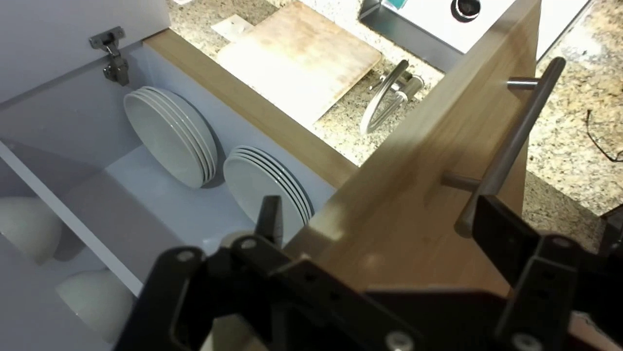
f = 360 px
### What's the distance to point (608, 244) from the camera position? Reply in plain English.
The depth of point (608, 244) is 36.3 inches.

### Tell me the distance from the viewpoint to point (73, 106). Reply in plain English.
Point (73, 106) has a depth from the camera of 26.4 inches.

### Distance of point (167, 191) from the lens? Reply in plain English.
The depth at point (167, 191) is 32.9 inches.

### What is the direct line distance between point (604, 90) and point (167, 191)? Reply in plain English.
Measured in 3D, the distance from point (604, 90) to point (167, 191) is 41.2 inches.

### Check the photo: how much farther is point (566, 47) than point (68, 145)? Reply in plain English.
The difference in camera distance, point (566, 47) minus point (68, 145), is 4.3 inches.

